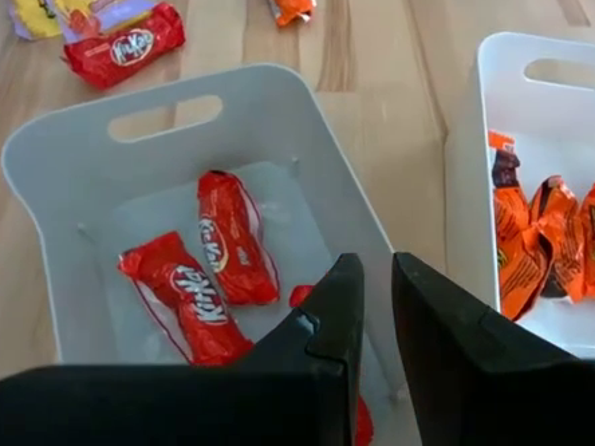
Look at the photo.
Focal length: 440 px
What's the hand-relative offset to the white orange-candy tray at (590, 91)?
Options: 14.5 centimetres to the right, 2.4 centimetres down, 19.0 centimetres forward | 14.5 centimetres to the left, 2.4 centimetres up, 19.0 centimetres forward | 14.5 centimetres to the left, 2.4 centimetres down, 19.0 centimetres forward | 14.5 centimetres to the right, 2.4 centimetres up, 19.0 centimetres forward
14.5 centimetres to the right, 2.4 centimetres up, 19.0 centimetres forward
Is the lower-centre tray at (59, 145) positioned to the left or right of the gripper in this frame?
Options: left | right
left
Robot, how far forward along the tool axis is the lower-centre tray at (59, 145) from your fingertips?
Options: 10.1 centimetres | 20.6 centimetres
10.1 centimetres
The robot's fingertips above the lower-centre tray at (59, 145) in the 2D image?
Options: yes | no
no
